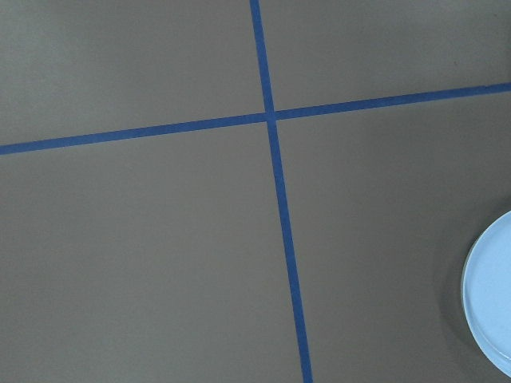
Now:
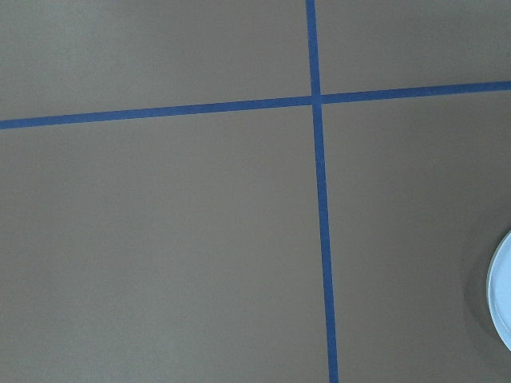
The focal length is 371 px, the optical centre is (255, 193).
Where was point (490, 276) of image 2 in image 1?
[463, 286]
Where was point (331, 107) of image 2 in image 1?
[286, 122]
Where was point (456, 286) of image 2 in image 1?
[430, 300]
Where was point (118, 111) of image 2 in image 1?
[63, 138]
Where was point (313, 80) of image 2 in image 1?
[266, 97]
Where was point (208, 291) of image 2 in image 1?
[168, 327]
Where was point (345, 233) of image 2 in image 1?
[310, 252]
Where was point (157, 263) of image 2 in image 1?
[110, 300]
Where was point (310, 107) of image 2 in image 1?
[264, 123]
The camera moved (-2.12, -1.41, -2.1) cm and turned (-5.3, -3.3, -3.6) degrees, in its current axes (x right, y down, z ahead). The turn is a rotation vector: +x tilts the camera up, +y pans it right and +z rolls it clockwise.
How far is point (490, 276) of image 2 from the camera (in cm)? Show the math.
Match in image 1: (463, 286)
Lens distortion: small
With the camera's turn undone = (463, 286) rotated by (5.3, 3.3, 3.6) degrees = (482, 266)
Disparity in y = 266 − 276 = -10 px
Pixels from centre = 266 − 193 = 73 px
Depth = (focal length × move down − pixels from centre × move ahead) / disparity = (371 × (-1.41) − 73 × (-2.1)) / (-10) = (-523.11 − (-153.3)) / (-10) = -369.81 / (-10) = 37.0 cm
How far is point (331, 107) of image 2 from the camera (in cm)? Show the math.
Match in image 1: (286, 122)
Lens distortion: small
With the camera's turn undone = (286, 122) rotated by (5.3, 3.3, 3.6) degrees = (314, 88)
Disparity in y = 88 − 107 = -19 px
Pixels from centre = 88 − 193 = -105 px
Depth = (focal length × move down − pixels from centre × move ahead) / disparity = (371 × (-1.41) − (-105) × (-2.1)) / (-19) = (-523.11 − 220.5) / (-19) = -743.61 / (-19) = 39.1 cm
